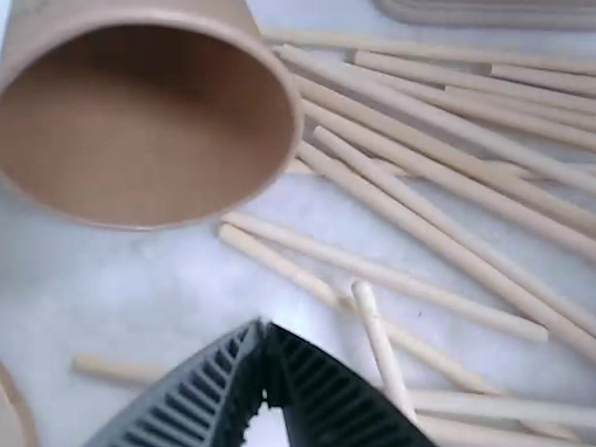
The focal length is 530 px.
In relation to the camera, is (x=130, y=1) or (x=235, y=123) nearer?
(x=130, y=1)

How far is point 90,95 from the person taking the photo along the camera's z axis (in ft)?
0.49

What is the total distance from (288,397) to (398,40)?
0.369ft

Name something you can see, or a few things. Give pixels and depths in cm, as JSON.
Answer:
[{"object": "wooden chopsticks", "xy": [481, 181], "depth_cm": 15.4}]

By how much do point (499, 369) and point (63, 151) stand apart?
0.13 m

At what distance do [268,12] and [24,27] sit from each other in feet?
0.30

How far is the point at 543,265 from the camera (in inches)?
5.91

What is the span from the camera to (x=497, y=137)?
15.6 centimetres

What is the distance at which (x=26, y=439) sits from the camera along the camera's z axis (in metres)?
0.13

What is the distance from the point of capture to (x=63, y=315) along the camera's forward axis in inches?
5.80

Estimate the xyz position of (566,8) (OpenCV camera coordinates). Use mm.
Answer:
(80, -64, 164)

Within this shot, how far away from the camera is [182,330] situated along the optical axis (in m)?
0.15

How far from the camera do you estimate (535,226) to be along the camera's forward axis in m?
0.15

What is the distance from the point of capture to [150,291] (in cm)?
14.8

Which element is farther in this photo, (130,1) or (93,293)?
(93,293)

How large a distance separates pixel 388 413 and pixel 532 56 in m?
0.12

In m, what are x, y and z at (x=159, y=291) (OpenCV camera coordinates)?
(-0.039, 0.019, 0.148)
